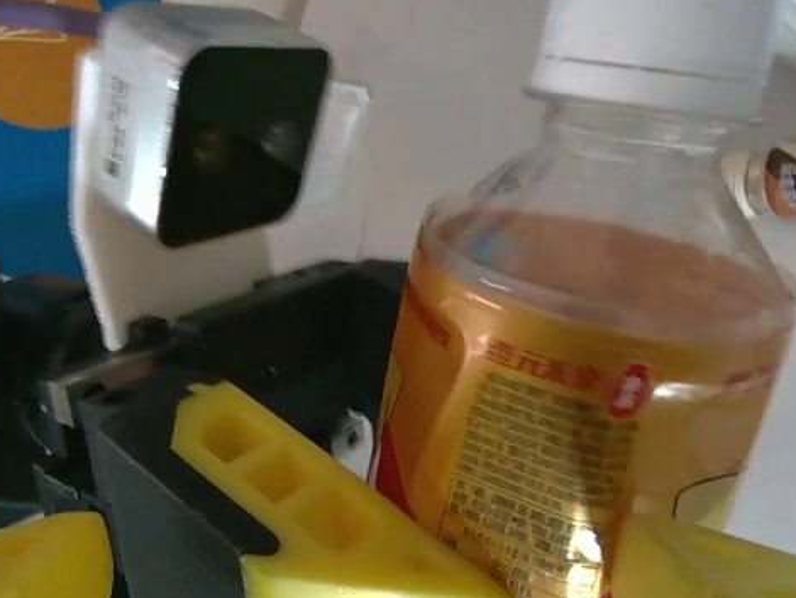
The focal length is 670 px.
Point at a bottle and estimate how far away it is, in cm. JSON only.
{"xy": [595, 322], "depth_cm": 8.2}
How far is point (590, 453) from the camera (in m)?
0.086
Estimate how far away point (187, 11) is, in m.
0.125
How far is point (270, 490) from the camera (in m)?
0.106
